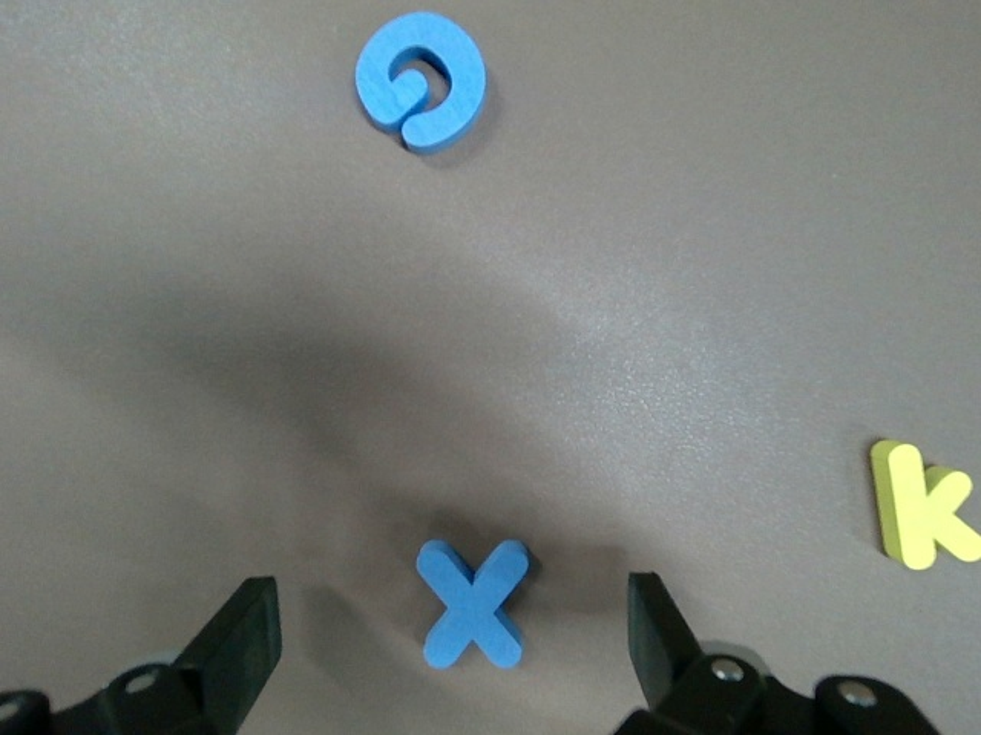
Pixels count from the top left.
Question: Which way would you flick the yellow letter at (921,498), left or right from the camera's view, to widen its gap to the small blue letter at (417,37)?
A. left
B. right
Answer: B

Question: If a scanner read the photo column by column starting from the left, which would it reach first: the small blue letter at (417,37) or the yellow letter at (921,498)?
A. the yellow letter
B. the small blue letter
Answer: B

